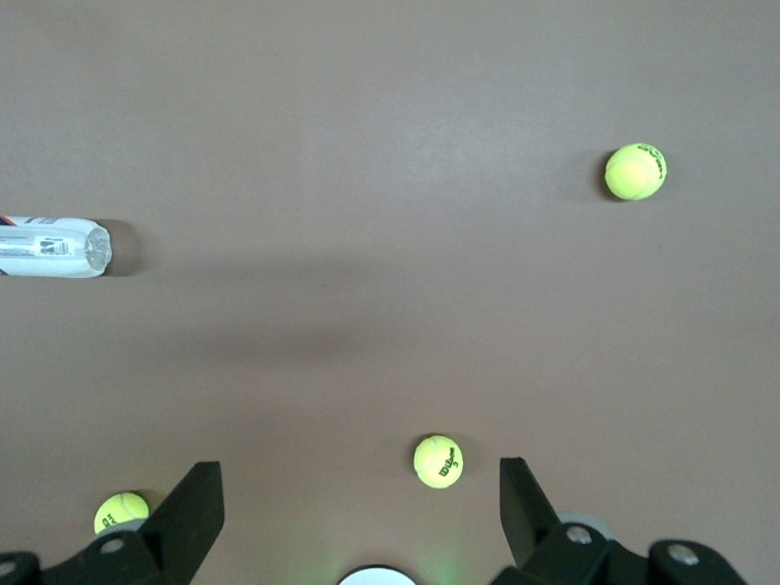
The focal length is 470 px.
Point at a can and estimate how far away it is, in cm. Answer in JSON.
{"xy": [56, 249], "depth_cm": 53.9}
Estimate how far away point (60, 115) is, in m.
0.587
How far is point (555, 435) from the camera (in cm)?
67.7
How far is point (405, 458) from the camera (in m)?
0.685
